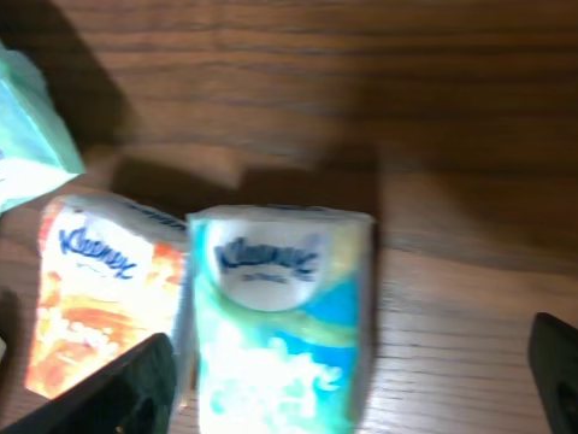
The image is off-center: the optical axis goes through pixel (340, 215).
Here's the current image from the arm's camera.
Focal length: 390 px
Q1. Tell me where the crinkled packet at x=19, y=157 is, measured from the fingertips: x, y, z in cm, camera axes x right, y down, z forward.
A1. (-10.2, -5.3, 2.8)

